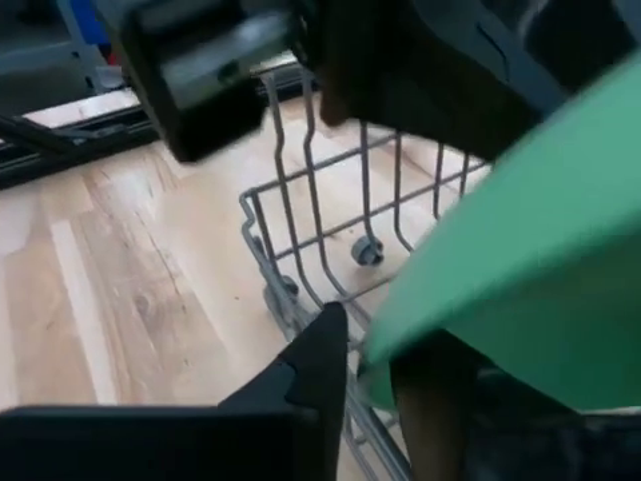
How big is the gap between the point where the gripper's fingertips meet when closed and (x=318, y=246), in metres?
0.256

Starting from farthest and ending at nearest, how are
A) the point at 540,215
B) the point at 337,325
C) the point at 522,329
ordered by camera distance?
1. the point at 522,329
2. the point at 337,325
3. the point at 540,215

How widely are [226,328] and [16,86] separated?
2821 mm

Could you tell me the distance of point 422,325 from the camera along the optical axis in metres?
0.079

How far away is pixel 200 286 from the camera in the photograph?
0.358 metres

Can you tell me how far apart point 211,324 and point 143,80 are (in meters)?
0.260

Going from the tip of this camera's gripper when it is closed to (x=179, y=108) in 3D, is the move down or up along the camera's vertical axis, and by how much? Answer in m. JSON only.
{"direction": "up", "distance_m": 0.050}

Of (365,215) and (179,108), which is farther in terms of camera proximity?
(365,215)

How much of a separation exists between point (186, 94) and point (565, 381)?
0.512 feet

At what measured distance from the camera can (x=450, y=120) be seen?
4.63 inches

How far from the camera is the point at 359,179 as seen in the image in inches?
18.04

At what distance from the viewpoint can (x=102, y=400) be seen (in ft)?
0.948

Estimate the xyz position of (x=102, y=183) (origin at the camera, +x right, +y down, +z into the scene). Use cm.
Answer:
(-24.0, -6.3, 47.7)

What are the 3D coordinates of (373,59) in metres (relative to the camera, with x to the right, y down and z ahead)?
(0.014, -0.049, 0.116)

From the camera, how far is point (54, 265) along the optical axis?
1.264 feet

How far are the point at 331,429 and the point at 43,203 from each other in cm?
49.0

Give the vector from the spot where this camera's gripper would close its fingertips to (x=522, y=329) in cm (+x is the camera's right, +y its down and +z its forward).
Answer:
(5.4, 1.0, 3.0)

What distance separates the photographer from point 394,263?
1.204ft

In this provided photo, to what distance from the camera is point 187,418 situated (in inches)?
1.36

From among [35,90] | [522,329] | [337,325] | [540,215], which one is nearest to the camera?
[540,215]

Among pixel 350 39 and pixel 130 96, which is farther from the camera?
pixel 130 96

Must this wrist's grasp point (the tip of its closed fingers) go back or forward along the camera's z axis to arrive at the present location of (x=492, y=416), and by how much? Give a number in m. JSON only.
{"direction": "back", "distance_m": 0.053}

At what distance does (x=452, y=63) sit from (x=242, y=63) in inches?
2.06

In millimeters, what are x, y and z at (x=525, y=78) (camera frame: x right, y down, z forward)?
(51, -41, 106)

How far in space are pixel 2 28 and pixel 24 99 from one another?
1.263 feet

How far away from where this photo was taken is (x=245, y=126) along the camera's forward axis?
130mm
